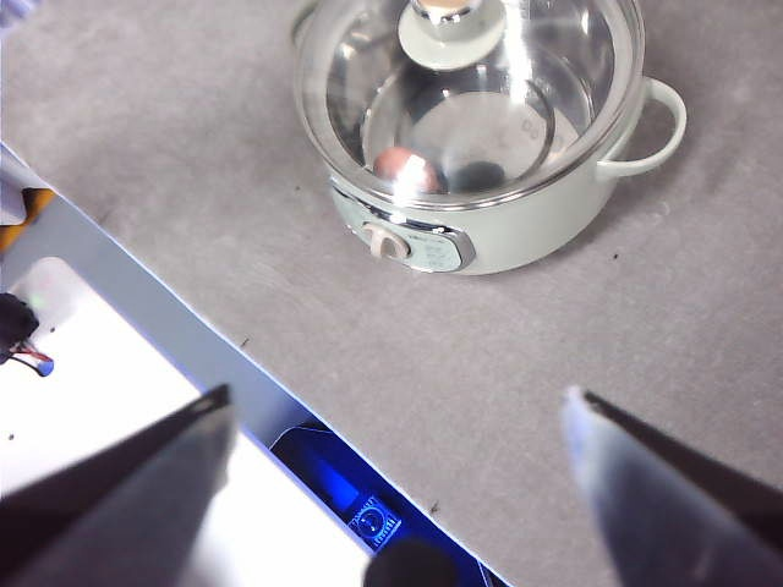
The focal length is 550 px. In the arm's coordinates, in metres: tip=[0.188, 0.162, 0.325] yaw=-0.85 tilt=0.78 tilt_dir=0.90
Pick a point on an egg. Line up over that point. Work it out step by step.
Egg: at (401, 166)
Going straight down, the gripper lands at: (467, 481)
Error right in the image ≈ -0.042 m
Error up in the image ≈ 0.245 m
Image right, in the arm's axes = (cos(yaw), sin(yaw)) = (cos(-0.85), sin(-0.85)) = (0.660, -0.751)
Image up, in the arm's axes = (-sin(yaw), cos(yaw)) = (0.751, 0.660)
Move = error right × image right + error up × image up = -0.042 × (0.660, -0.751) + 0.245 × (0.751, 0.660) = (0.156, 0.193) m
Goal = tip + move = (0.188, 0.162) + (0.156, 0.193) = (0.344, 0.355) m
Length of the move = √(0.156² + 0.193²) = 0.248 m
Already lined up (within 0.02 m)? 0.248 ≥ 0.02, so no
